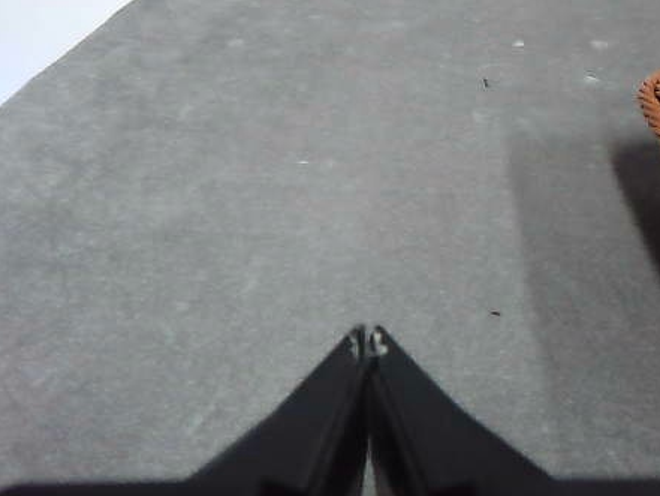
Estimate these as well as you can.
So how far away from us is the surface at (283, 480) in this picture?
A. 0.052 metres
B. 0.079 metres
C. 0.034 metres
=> B.
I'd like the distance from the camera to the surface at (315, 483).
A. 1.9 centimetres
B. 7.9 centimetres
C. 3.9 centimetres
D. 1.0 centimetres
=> B.
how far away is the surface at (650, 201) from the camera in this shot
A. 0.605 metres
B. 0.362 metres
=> B.
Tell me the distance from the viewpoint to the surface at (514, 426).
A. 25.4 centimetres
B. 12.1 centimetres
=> A.
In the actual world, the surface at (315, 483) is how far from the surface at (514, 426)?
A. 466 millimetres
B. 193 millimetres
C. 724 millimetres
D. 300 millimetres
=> B.
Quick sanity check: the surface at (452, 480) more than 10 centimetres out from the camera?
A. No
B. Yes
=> A.
